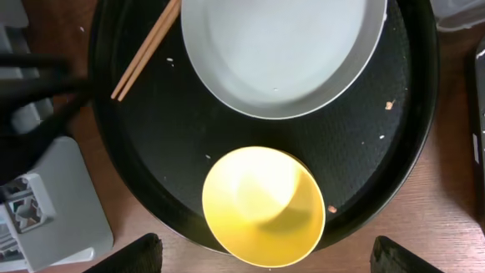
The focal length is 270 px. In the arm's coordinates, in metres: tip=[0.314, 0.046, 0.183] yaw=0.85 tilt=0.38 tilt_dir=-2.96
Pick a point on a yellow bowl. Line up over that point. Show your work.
Yellow bowl: at (262, 197)
Where the gripper would land: (322, 150)
Offset right in the picture ≈ -0.061 m
Offset up in the picture ≈ -0.056 m
Picture right, in the arm's axes = (cos(yaw), sin(yaw)) = (cos(0.85), sin(0.85)) = (0.660, 0.751)
Picture up, in the arm's axes = (-sin(yaw), cos(yaw)) = (-0.751, 0.660)
Move = offset right × picture right + offset up × picture up = -0.061 × (0.660, 0.751) + (-0.056) × (-0.751, 0.660) = (0.002, -0.083) m
Goal = tip + move = (0.314, 0.046) + (0.002, -0.083) = (0.316, -0.037) m
Length of the move = √(0.002² + (-0.083)²) = 0.083 m
Already lined up (within 0.02 m)? 0.083 ≥ 0.02, so no
